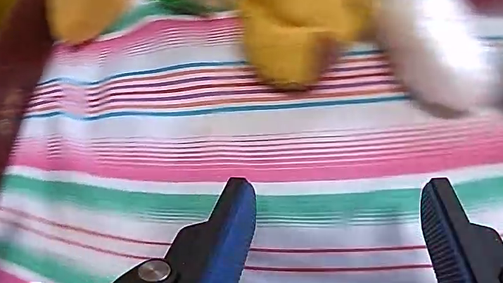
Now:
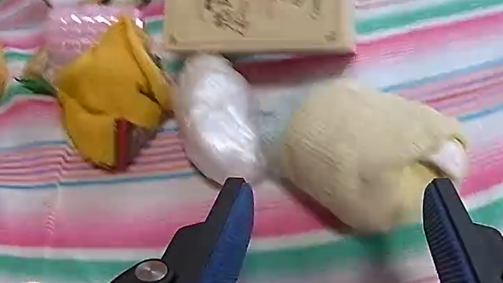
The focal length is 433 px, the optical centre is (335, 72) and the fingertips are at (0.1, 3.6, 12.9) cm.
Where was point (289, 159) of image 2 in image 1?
out of view
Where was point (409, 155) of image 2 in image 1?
out of view
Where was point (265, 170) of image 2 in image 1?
out of view
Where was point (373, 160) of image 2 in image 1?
out of view
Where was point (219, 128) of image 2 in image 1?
[452, 47]
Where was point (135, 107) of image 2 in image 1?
[340, 22]
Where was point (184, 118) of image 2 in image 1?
[402, 36]
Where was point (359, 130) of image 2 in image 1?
out of view
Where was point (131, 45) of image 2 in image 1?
out of view
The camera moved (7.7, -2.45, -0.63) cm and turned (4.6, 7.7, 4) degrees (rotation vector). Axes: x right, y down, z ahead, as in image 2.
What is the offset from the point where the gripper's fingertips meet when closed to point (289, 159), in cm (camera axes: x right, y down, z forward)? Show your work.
Match in image 1: out of view, so can't triangulate
Depth ≈ 17.4 cm
Right of the camera = (x − centre x) × depth ÷ focal length = (289 − 335) × 17.4 ÷ 433 = -1.8 cm
Down from the camera = (y − centre y) × depth ÷ focal length = (159 − 72) × 17.4 ÷ 433 = 3.5 cm
Offset = (right, down, depth) − fingertips = (-1.8, 3.5, 17.4) − (0.1, 3.6, 12.9) = (-1.9, -0.1, 4.5) cm
Is that point where the fingertips would close? no
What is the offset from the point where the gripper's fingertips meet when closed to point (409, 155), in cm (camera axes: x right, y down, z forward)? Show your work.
Match in image 1: out of view, so can't triangulate
Depth ≈ 15.1 cm
Right of the camera = (x − centre x) × depth ÷ focal length = (409 − 335) × 15.1 ÷ 433 = 2.6 cm
Down from the camera = (y − centre y) × depth ÷ focal length = (155 − 72) × 15.1 ÷ 433 = 2.9 cm
Offset = (right, down, depth) − fingertips = (2.6, 2.9, 15.1) − (0.1, 3.6, 12.9) = (2.5, -0.7, 2.2) cm
Is that point where the fingertips would close? no
